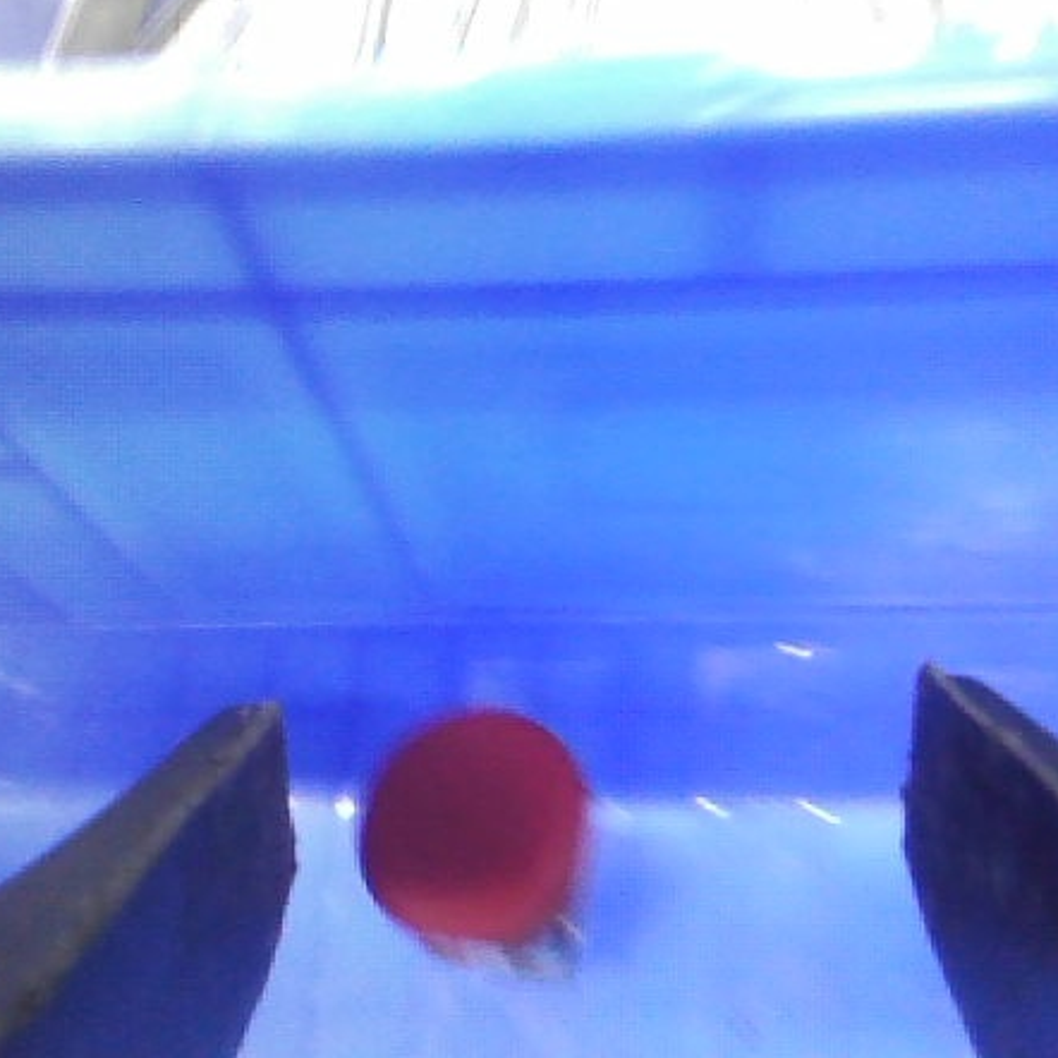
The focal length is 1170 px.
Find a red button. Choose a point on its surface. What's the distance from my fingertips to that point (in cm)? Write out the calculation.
Where the fingertips would meet: at (597, 777), depth ≈ 11.7 cm
Red button: at (472, 836), depth ≈ 19.0 cm
Forward = object depth − fingertip depth = 19.0 − 11.7 = 7.3 cm
Right of the fingertips ≈ -2.0 cm
Down from the fingertips ≈ 2.9 cm
Total distance = √(forward² + right² + down²) = √(7.3² + (-2.0)² + 2.9²) = 8.1 cm
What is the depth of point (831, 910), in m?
0.247
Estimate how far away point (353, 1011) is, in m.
0.245
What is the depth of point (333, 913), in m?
0.255
